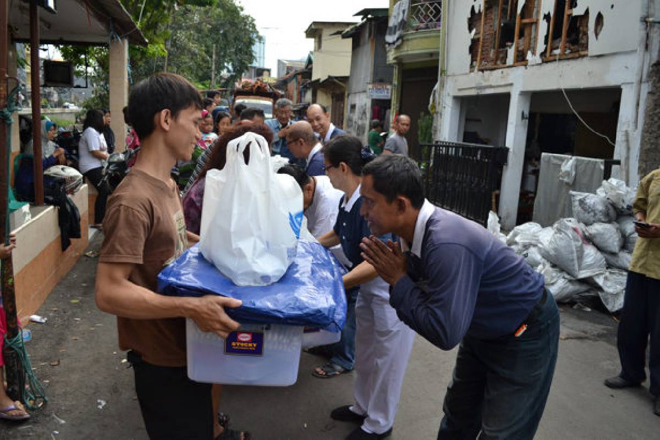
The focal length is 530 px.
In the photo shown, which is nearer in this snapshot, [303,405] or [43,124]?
[303,405]

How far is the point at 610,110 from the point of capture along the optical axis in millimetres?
10539

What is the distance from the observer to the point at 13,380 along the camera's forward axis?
3.07 meters

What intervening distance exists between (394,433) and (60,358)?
255cm

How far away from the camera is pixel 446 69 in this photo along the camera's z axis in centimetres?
1343

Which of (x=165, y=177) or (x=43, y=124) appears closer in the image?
(x=165, y=177)

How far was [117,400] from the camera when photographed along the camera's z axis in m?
3.46

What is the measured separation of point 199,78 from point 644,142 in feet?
119

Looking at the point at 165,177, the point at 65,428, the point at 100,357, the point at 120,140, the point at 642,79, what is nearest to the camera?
the point at 165,177

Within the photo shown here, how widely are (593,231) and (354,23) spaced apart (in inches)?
1194

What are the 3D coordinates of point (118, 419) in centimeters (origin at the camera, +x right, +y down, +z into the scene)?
(-130, 123, 324)

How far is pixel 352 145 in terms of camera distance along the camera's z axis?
125 inches

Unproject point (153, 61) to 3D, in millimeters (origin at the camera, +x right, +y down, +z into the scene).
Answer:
(-7397, -6637, 22062)

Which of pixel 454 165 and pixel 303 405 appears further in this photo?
pixel 454 165

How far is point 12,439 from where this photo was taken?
9.57ft

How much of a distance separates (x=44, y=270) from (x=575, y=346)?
16.4 feet

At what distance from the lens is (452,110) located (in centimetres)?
1322

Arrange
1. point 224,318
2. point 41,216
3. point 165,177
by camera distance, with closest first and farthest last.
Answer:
point 224,318, point 165,177, point 41,216

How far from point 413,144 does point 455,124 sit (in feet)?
22.3

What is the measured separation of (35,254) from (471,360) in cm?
402

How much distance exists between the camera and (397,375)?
121 inches

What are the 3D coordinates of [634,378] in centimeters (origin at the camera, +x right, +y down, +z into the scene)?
(232, 120, 402)

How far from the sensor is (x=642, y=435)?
339 cm
